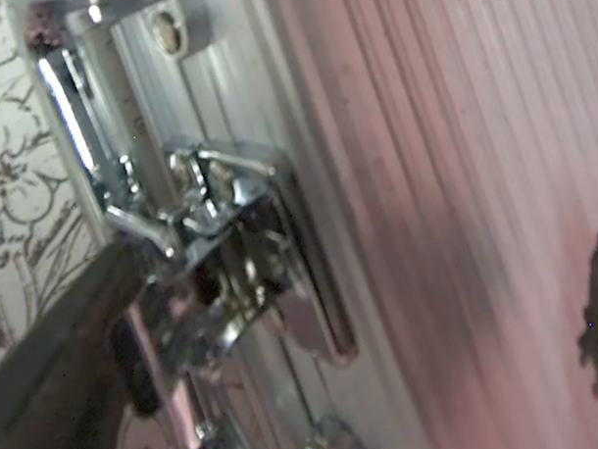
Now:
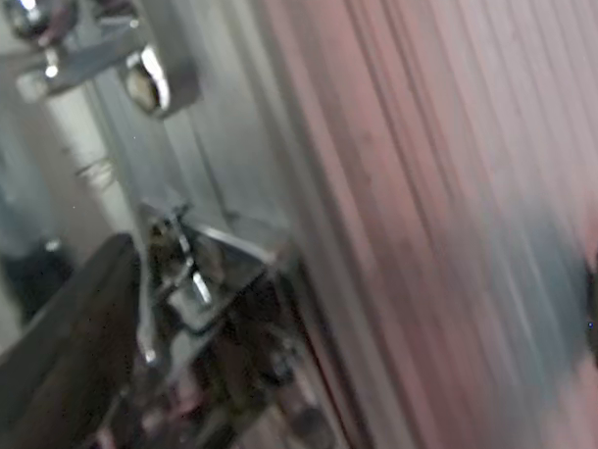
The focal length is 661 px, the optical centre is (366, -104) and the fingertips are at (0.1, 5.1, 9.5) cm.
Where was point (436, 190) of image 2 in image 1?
[407, 118]
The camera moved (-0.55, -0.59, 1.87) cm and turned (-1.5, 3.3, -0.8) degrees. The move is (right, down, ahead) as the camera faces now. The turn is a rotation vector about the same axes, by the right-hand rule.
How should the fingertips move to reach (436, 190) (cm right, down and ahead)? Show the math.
In image 1: (407, 118)
Lens distortion: small
Without the rotation = (407, 118) rotated by (1.5, -3.3, 0.8) degrees = (366, 99)
Disparity in y = 99 - 190 = -91 px
Pixels from centre = 99 - (-104) = 203 px
Depth = (focal length · move down - pixels from centre · move ahead) / disparity = (661 · (-0.59) - 203 · 1.87) / (-91) = (-389.99 - 379.61) / (-91) = -769.6 / (-91) = 8.5 cm
Right of the camera ≈ 0.9 cm
Down from the camera ≈ 3.5 cm
From the fingertips = (right, down, depth) - fingertips = (0.9, 3.5, 8.5) - (0.1, 5.1, 9.5) = (0.8, -1.6, -1.0) cm
Between the fingers? no
